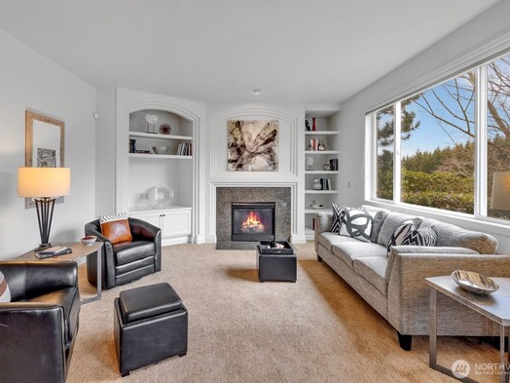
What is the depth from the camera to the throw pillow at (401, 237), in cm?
269.5
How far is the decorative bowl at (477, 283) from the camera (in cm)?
170.4
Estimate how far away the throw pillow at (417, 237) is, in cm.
243.9
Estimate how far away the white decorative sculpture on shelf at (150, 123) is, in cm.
478.1
